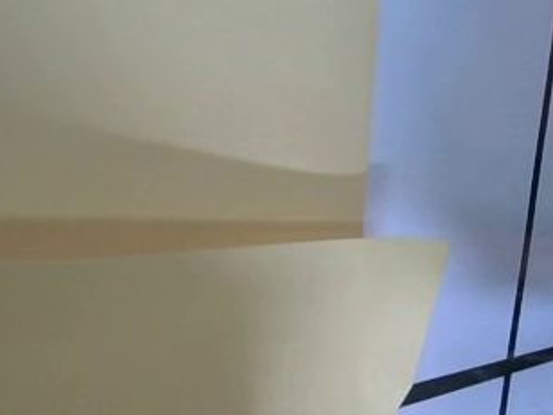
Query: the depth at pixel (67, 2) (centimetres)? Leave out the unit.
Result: 7.2
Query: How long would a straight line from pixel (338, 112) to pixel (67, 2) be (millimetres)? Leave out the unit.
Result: 47
